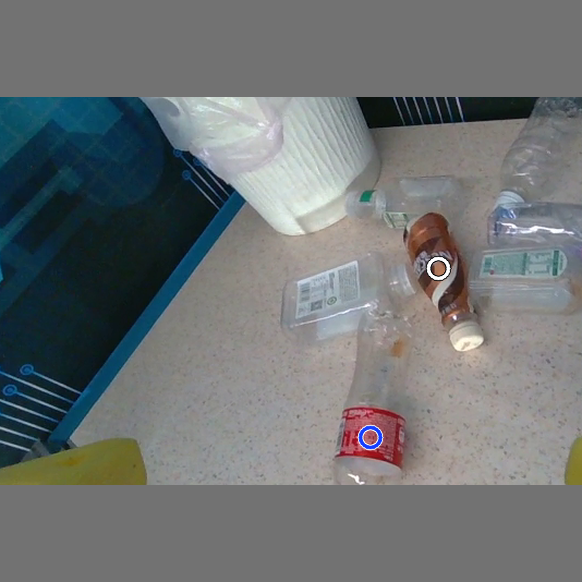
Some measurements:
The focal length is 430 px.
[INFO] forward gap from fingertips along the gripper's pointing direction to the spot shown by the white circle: 35.6 cm.
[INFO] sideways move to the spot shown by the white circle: Right by 9.5 cm.
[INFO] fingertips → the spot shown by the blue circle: 29.4 cm.
